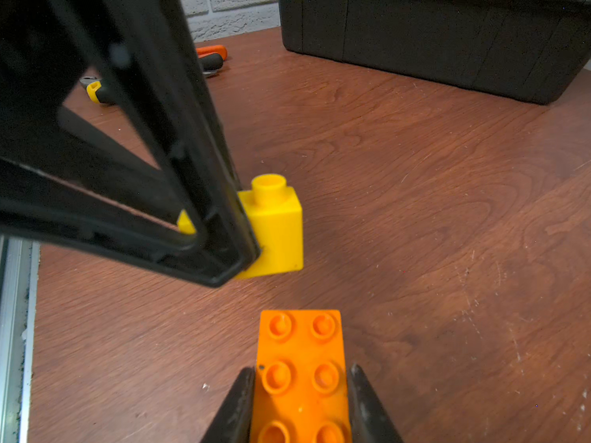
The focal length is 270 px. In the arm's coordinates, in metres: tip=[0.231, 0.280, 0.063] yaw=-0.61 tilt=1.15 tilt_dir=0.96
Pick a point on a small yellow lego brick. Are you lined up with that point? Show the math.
Small yellow lego brick: at (270, 202)
Going straight down, the gripper lands at: (305, 383)
Offset right in the picture ≈ -0.010 m
Offset up in the picture ≈ 0.031 m
Picture right, in the arm's axes = (cos(yaw), sin(yaw)) = (cos(-0.61), sin(-0.61)) = (0.820, -0.573)
Picture up, in the arm's axes = (-sin(yaw), cos(yaw)) = (0.573, 0.820)
Move = offset right * picture right + offset up * picture up = -0.010 * (0.820, -0.573) + 0.031 * (0.573, 0.820) = (0.010, 0.031) m
Goal = tip + move = (0.231, 0.280) + (0.010, 0.031) = (0.241, 0.311) m
Distance to move = sqrt(0.010^2 + 0.031^2) = 0.033 m
Lined up (within 0.02 m)? 0.033 >= 0.02, so no
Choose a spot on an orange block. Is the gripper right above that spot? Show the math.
Orange block: at (299, 439)
Going straight down, the gripper lands at: (305, 383)
Offset right in the picture ≈ -0.001 m
Offset up in the picture ≈ -0.016 m
Picture right, in the arm's axes = (cos(yaw), sin(yaw)) = (cos(-0.61), sin(-0.61)) = (0.820, -0.573)
Picture up, in the arm's axes = (-sin(yaw), cos(yaw)) = (0.573, 0.820)
Move = offset right * picture right + offset up * picture up = -0.001 * (0.820, -0.573) + (-0.016) * (0.573, 0.820) = (-0.010, -0.013) m
Goal = tip + move = (0.231, 0.280) + (-0.010, -0.013) = (0.221, 0.267) m
Distance to move = sqrt((-0.010)^2 + (-0.013)^2) = 0.016 m
Lined up (within 0.02 m)? 0.016 < 0.02, so yes
